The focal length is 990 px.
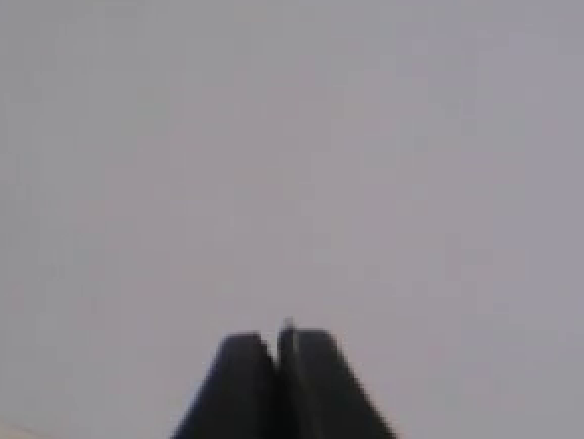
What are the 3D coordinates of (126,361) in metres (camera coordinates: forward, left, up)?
(0.727, 0.120, -0.102)

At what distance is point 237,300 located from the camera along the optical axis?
27.41 inches

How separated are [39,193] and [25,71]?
0.088 meters

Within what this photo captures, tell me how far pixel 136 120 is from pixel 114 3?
0.268ft

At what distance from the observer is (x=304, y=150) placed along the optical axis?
0.660m

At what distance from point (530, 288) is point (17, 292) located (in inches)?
14.37

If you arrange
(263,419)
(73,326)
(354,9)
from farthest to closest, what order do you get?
1. (73,326)
2. (354,9)
3. (263,419)

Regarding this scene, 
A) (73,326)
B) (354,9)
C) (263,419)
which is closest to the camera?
(263,419)

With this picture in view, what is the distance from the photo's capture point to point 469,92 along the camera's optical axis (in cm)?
62.7

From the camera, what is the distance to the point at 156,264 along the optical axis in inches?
27.71

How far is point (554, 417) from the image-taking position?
667 millimetres

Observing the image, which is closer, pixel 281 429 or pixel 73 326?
pixel 281 429

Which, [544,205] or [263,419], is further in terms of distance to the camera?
[544,205]

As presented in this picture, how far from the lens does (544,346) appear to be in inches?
25.87

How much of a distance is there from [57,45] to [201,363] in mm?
245

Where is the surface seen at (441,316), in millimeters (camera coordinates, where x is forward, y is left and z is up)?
(668, -98, -63)

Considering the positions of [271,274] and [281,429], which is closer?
[281,429]

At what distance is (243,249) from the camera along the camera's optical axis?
687mm

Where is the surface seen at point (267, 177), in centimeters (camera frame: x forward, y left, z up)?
(67.0, 1.6, 2.9)

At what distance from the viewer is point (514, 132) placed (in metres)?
0.628

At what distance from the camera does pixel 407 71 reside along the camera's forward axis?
2.077 feet

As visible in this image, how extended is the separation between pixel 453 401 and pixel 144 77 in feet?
0.988

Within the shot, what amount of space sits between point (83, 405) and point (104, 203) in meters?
0.154
